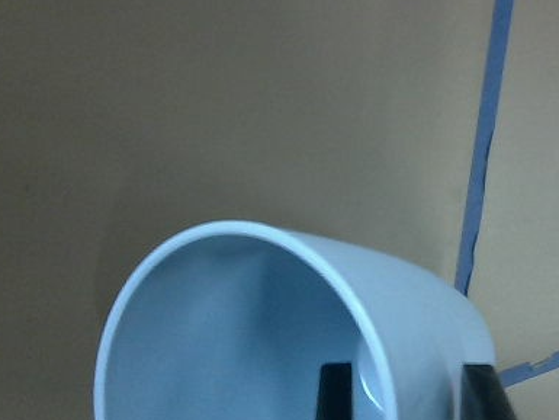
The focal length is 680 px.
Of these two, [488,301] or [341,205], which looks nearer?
[341,205]

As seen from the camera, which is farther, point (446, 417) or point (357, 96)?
point (357, 96)

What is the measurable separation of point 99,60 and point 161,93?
17mm

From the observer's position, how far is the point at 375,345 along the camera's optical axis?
0.470 feet

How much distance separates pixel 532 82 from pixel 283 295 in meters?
0.128

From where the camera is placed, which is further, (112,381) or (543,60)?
(543,60)

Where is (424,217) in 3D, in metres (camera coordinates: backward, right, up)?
(-0.244, 0.053, -0.003)

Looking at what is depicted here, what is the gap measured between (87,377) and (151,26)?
0.315 ft

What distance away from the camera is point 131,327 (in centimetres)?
17.4

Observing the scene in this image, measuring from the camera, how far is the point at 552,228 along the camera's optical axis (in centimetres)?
28.6

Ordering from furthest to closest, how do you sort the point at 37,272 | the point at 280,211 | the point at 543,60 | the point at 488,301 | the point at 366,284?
the point at 488,301
the point at 543,60
the point at 280,211
the point at 37,272
the point at 366,284

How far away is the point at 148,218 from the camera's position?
191 mm

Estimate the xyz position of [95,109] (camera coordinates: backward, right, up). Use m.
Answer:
(-0.176, -0.045, 0.025)

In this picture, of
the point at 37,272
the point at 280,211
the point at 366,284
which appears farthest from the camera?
the point at 280,211

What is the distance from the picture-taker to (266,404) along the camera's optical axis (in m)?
0.214

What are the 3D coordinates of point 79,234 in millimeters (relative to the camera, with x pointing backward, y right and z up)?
(-182, -51, -7)

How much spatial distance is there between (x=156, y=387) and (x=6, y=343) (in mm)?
39

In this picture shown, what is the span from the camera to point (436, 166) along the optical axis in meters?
0.240

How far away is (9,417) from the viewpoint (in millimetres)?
186

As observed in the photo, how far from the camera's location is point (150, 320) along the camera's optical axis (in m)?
0.178

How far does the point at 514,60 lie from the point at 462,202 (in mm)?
56

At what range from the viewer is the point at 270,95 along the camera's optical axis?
19.9 cm

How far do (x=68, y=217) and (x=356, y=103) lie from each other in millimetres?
92
